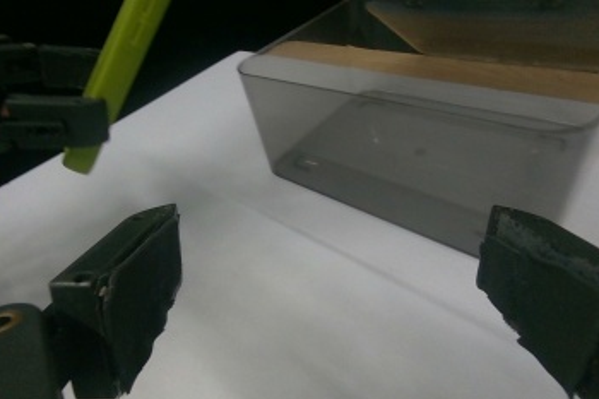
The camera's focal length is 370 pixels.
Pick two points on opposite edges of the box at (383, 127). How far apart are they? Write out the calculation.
Real size ≈ 21.4 cm
Edges: (259, 127), (596, 127)
Apparent size = 596 - 259 = 337 px
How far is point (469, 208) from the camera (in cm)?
21.0
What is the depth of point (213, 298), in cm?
25.2
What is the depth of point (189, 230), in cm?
30.8
